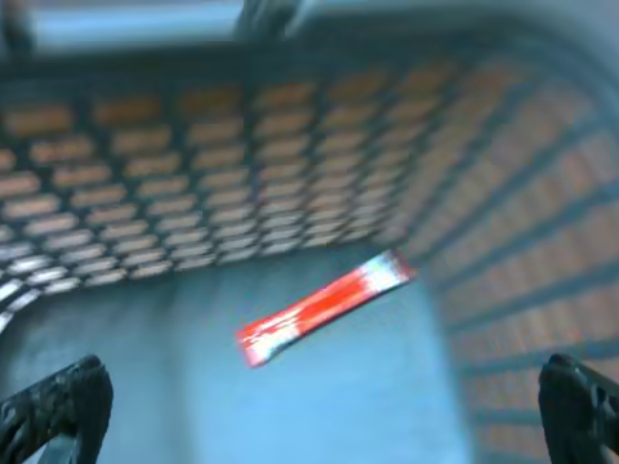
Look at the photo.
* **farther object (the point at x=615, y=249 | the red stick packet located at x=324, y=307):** The red stick packet located at x=324, y=307.
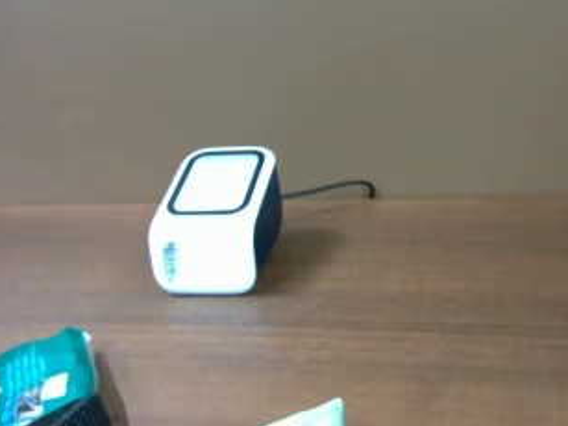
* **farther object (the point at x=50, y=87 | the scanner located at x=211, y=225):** The point at x=50, y=87.
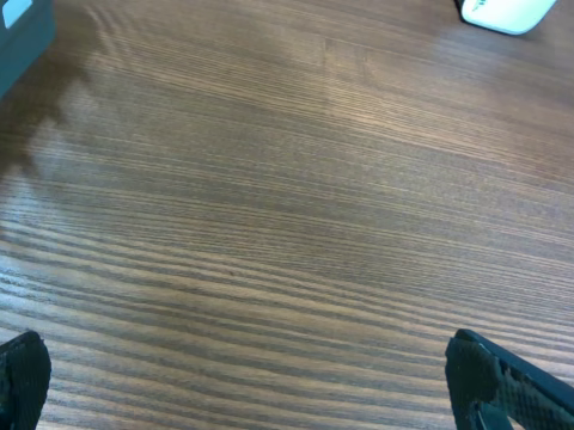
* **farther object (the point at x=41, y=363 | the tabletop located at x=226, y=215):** The tabletop located at x=226, y=215.
